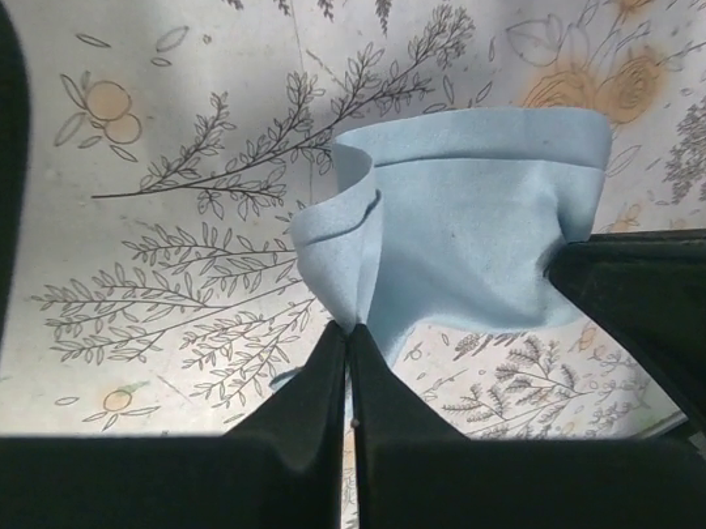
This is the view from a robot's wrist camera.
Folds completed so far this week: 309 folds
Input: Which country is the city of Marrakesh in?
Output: Marrakesh is in Morocco.
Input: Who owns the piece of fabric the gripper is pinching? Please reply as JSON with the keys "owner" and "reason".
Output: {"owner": null, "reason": "The photo doesn't show who the fabric belongs to."}
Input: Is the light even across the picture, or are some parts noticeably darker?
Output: It's uneven, with the patterned surface fairly well lit while the parts at the bottom and right edges are very dark.
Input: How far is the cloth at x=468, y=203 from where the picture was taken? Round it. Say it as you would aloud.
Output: Fifteen centimetres.
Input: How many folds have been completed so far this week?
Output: 309 folds have been completed so far this week.
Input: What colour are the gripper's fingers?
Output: Black
